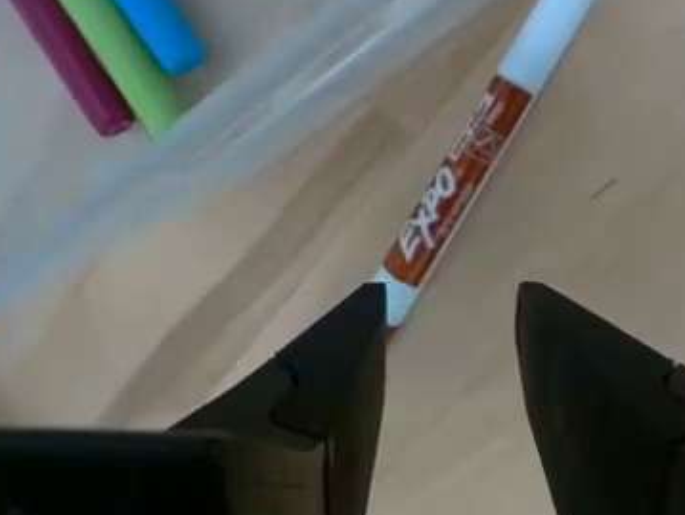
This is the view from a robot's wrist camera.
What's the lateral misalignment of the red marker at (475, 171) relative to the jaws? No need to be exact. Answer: For the fingers to line up with the red marker at (475, 171), the hand should shift 1 cm right.
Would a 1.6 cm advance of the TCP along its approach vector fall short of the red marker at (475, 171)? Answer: yes
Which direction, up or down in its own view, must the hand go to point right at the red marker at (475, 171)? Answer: To aim directly at the red marker at (475, 171), the end effector must shift, in its own camera frame, up.
